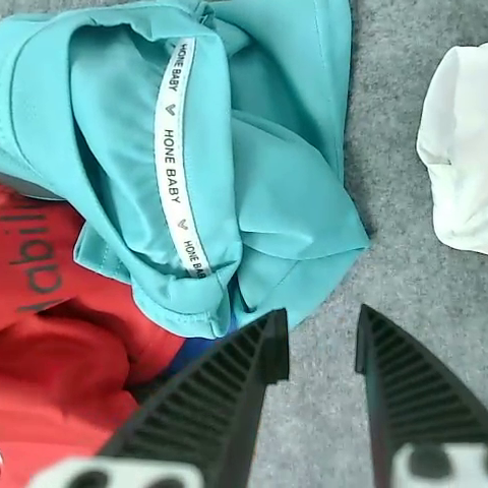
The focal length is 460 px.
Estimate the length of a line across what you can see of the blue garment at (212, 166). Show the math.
True size ≈ 14.4 cm
Endpoints: (27, 181), (343, 156)
Size in the image = √((343 - 27)² + (181 - 156)²) = 317 px
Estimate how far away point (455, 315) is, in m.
0.255
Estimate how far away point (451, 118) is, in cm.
23.1
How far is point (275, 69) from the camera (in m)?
0.237
